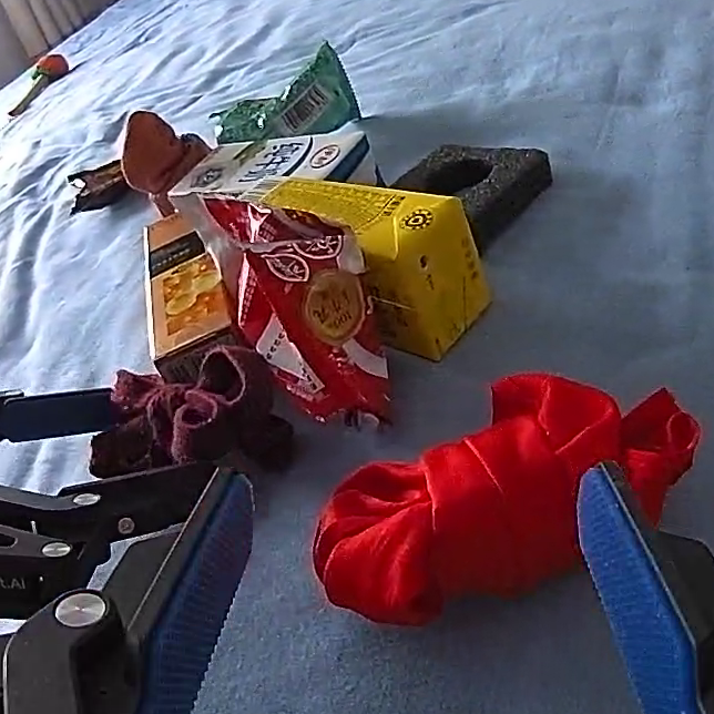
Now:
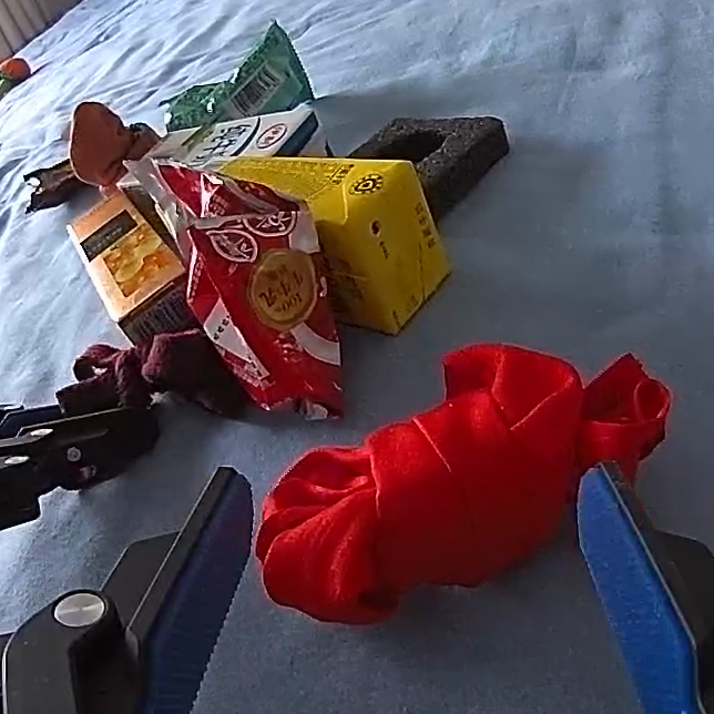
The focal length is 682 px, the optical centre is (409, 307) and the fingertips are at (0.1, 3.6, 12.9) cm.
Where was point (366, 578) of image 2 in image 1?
[419, 584]
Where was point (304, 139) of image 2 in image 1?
[355, 162]
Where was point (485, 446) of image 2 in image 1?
[530, 467]
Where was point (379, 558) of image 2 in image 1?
[432, 566]
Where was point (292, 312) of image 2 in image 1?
[343, 328]
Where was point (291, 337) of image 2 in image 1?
[342, 352]
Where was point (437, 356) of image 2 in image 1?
[485, 382]
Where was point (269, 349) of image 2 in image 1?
[324, 362]
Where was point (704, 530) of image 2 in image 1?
[708, 536]
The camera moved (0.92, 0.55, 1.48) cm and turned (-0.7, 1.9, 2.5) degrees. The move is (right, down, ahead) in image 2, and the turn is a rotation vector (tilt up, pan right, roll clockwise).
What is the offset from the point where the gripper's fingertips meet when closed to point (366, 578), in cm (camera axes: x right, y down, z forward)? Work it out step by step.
Same point in image 1: (419, 584)
Lens distortion: too large to triangulate
Estimated depth ≈ 13.6 cm
Right of the camera ≈ -0.9 cm
Down from the camera ≈ 5.7 cm
From the fingertips = (right, down, depth) − fingertips = (-0.9, 5.7, 13.6) − (0.1, 3.6, 12.9) = (-1.0, 2.1, 0.7) cm
Is that point where the fingertips would close? no
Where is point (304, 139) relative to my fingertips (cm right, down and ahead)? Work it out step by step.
Same point in image 1: (355, 162)
Lens distortion: too large to triangulate
Estimated depth ≈ 32.1 cm
Right of the camera ≈ -5.1 cm
Down from the camera ≈ -8.2 cm
From the fingertips = (right, down, depth) − fingertips = (-5.1, -8.2, 32.1) − (0.1, 3.6, 12.9) = (-5.2, -11.8, 19.2) cm
Is that point where the fingertips would close? no
